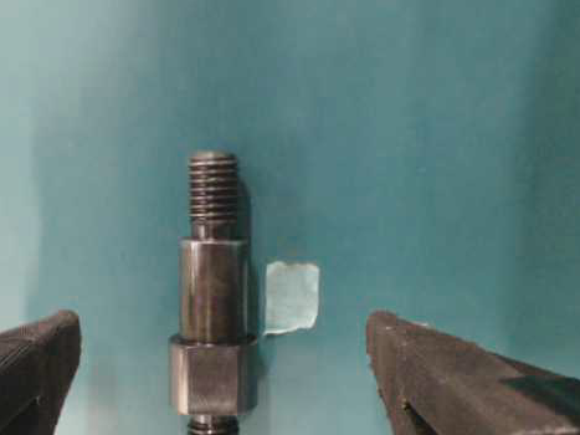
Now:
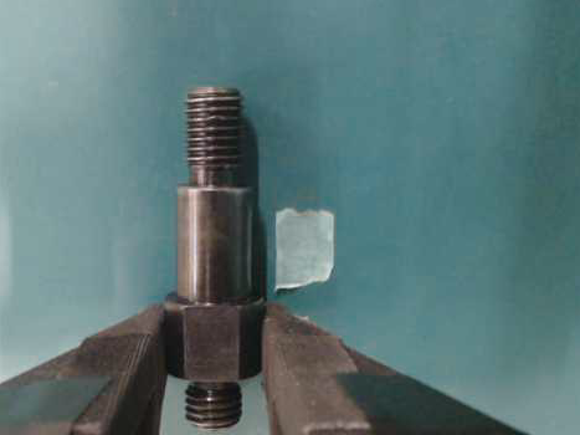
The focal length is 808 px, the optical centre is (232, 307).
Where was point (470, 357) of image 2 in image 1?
hidden
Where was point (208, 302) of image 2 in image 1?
[208, 343]
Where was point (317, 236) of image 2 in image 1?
[303, 287]
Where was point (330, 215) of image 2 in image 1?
[316, 268]
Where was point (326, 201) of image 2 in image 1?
[312, 256]
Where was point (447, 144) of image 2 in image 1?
[422, 208]
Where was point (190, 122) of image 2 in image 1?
[192, 183]
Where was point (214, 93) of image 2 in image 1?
[213, 158]
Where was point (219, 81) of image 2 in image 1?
[217, 147]
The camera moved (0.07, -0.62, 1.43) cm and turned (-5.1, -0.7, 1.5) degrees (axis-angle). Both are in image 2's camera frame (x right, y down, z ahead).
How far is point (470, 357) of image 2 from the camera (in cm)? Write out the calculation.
Match in image 1: hidden, so can't triangulate
Estimated depth ≈ 16.8 cm
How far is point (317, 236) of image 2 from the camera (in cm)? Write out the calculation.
Match in image 1: (303, 287)
Lens distortion: small
Corrected for the turn = (303, 287) rotated by (5.1, 0.7, -1.5) degrees = (312, 213)
Parallax in y = 213 - 236 = -23 px
Pixels from centre = 213 - 307 = -94 px
Depth = (focal length × move down - pixels from centre × move ahead) / parallax = (808 × (-0.62) - (-94) × 1.43) / (-23) = (-500.96 - (-134.42)) / (-23) = -366.54 / (-23) = 15.9 cm
